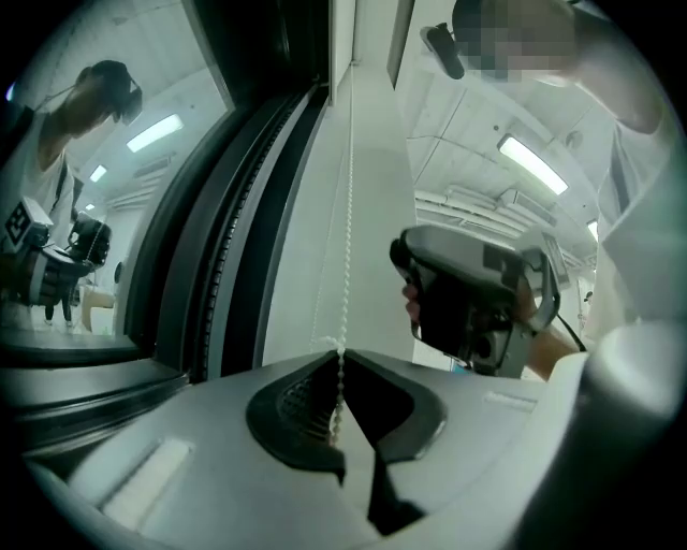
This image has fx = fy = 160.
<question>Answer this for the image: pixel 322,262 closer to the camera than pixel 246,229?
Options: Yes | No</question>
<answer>No</answer>
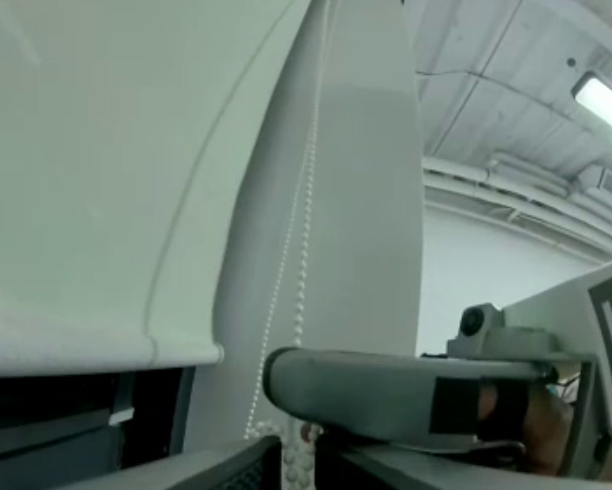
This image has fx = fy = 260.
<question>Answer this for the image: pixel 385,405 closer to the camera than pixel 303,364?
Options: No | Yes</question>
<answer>Yes</answer>
